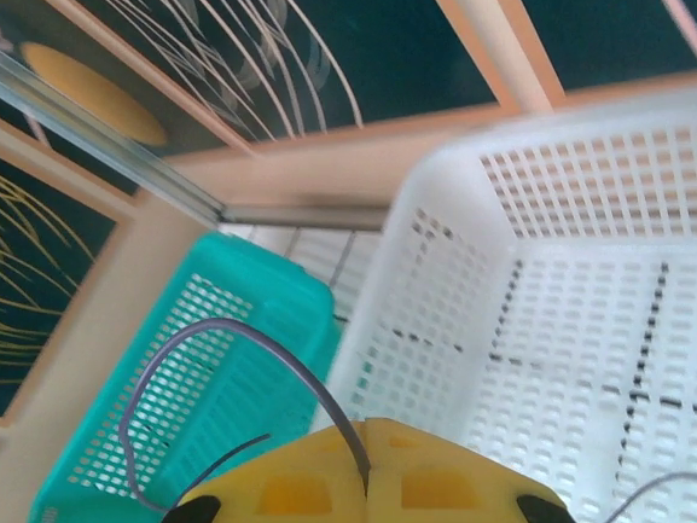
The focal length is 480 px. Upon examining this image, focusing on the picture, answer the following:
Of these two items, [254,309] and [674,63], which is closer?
[674,63]

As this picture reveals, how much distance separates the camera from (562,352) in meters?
0.317

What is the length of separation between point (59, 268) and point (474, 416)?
612mm

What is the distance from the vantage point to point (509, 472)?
6.8 cm

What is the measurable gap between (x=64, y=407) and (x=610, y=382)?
0.716 meters

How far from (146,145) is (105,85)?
142 millimetres

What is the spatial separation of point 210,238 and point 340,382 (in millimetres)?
267

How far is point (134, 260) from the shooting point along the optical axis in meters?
0.744

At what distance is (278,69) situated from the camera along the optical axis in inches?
14.86

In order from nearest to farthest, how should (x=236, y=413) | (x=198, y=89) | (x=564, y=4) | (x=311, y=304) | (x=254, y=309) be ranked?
(x=564, y=4) → (x=311, y=304) → (x=198, y=89) → (x=236, y=413) → (x=254, y=309)

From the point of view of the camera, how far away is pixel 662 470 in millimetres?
253

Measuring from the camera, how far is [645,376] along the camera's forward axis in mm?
279

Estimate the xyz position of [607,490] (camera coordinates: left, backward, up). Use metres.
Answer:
(-0.147, -0.265, -0.131)

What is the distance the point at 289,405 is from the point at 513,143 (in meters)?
0.311

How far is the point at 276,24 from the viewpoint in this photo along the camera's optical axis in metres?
0.330

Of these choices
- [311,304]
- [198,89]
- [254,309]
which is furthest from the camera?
[254,309]

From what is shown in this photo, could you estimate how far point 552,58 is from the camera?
10.21 inches

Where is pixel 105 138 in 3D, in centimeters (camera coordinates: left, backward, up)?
(34.5, -68.2, 17.5)

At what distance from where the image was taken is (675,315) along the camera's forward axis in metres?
0.283

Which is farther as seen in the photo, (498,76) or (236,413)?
(236,413)

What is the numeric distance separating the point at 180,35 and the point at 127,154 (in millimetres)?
366

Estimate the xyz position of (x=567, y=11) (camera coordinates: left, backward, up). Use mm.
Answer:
(-107, -231, 122)
